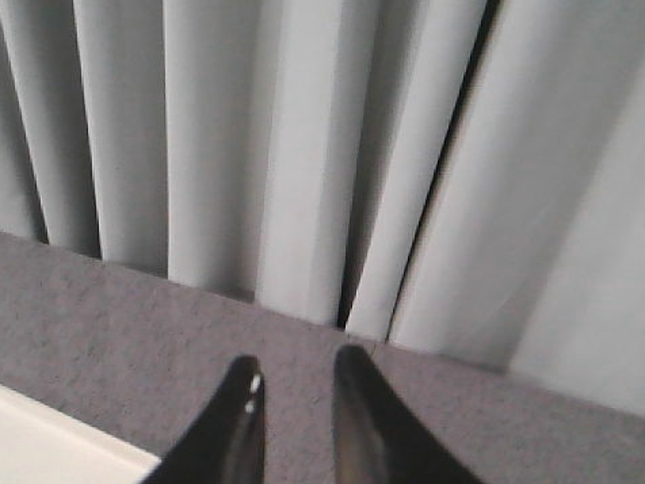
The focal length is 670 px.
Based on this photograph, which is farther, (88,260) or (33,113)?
(88,260)

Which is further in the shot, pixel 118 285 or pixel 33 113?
pixel 118 285

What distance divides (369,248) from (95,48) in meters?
0.30

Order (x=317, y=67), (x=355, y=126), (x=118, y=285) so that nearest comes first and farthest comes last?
(x=317, y=67), (x=355, y=126), (x=118, y=285)

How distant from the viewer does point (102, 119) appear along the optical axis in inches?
24.78

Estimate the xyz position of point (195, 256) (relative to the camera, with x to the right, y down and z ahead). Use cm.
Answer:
(-13.0, 1.5, 68.2)

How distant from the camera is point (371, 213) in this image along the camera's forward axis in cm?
62.0

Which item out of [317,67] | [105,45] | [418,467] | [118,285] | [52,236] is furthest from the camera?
[52,236]

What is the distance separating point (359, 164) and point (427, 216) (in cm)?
9.7

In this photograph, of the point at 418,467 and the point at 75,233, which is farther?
the point at 75,233

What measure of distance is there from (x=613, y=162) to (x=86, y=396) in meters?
0.47

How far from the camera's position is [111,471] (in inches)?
19.96

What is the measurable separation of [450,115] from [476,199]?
0.238 ft

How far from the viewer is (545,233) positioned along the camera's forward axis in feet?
1.91

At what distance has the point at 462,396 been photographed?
2.005 feet

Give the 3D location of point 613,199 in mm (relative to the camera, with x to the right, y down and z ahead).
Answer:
(230, -34, 543)

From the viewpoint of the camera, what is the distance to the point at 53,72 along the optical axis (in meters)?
0.63

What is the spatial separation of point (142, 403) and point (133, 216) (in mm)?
223

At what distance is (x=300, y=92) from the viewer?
0.54 metres

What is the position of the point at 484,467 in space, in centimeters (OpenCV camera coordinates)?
(13.0, 18.1, 55.4)

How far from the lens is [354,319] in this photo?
0.66 m

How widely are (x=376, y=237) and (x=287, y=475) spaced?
20.9 centimetres

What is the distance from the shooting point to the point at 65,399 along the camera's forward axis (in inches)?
22.05
